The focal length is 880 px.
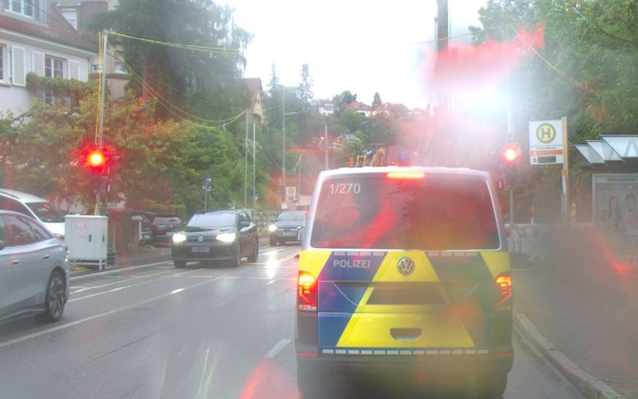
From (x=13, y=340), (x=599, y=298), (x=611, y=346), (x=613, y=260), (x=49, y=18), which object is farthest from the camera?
(x=49, y=18)

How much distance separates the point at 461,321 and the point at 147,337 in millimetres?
5656

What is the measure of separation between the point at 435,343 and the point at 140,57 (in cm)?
4884

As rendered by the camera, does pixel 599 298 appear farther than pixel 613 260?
No

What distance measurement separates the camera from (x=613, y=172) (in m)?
18.6

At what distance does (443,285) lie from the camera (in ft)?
22.8

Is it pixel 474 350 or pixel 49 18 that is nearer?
pixel 474 350

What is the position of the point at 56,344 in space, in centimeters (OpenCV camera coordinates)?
(-306, 162, 1050)

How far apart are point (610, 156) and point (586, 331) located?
7.48 m

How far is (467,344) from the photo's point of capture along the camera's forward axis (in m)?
6.90

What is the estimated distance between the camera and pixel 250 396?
25.2ft

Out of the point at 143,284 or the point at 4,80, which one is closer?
the point at 143,284

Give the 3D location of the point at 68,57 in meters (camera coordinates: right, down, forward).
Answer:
(-11.43, -6.19, 41.22)

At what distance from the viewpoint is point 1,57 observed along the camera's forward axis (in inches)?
1546

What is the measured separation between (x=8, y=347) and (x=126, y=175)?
19.1m

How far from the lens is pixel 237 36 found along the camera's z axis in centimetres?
6380

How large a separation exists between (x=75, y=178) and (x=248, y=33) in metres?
32.6

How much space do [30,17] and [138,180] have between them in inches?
542

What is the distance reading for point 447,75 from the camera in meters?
57.9

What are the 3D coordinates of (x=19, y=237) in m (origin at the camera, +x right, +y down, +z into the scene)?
(-3.93, 0.48, 11.89)

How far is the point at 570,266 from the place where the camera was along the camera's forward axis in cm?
1843

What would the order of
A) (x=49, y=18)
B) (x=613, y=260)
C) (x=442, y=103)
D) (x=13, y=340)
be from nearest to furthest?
(x=13, y=340), (x=613, y=260), (x=49, y=18), (x=442, y=103)

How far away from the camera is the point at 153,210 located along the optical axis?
1622 inches
